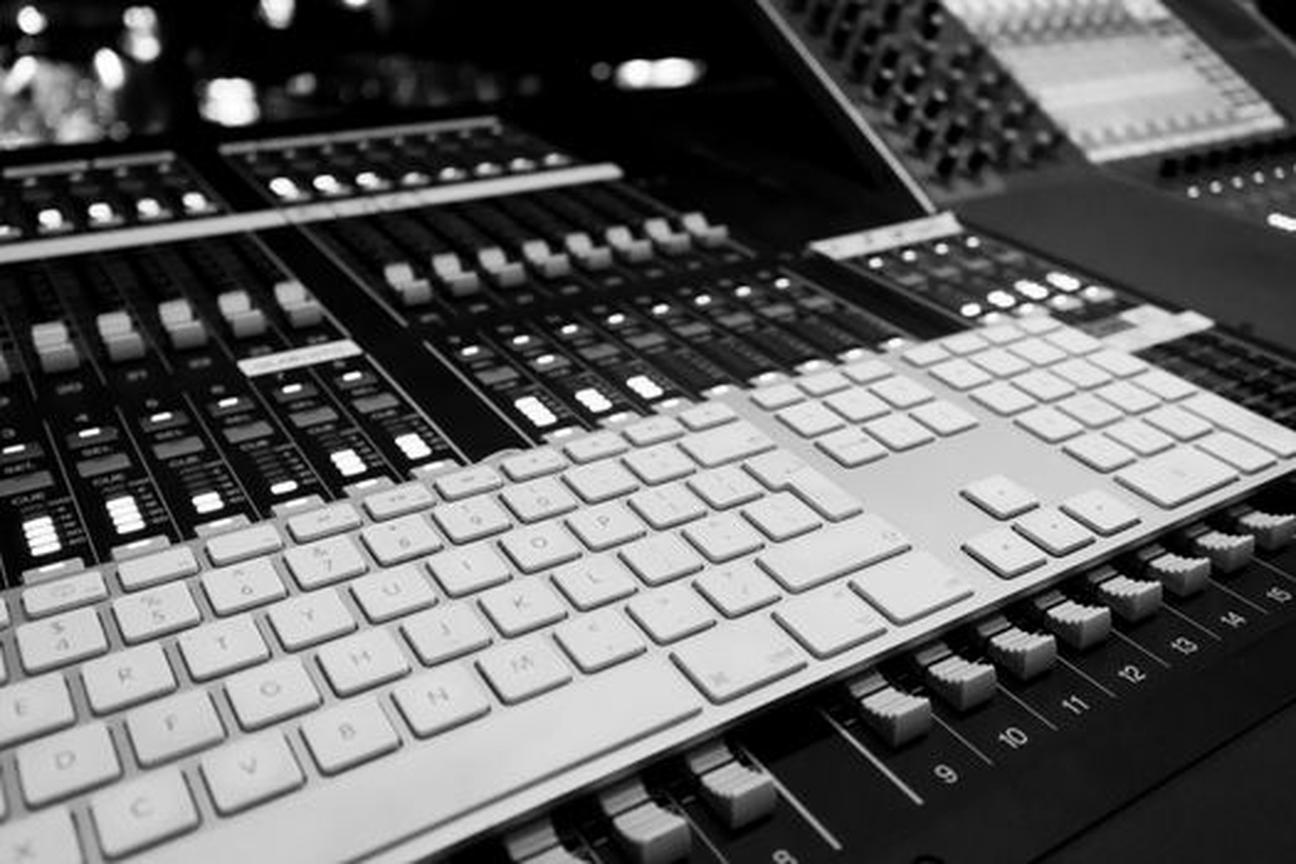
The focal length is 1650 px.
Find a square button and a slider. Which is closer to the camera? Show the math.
Square button: pixel (1005, 551), depth: about 36.5 cm
Slider: pixel (731, 786), depth: about 30.9 cm
Compare the depths: 30.9 < 36.5
Closer: slider
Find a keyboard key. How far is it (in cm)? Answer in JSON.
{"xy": [833, 551], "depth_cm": 36.3}
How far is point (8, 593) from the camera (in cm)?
33.8
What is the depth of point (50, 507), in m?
0.367
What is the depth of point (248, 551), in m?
0.352
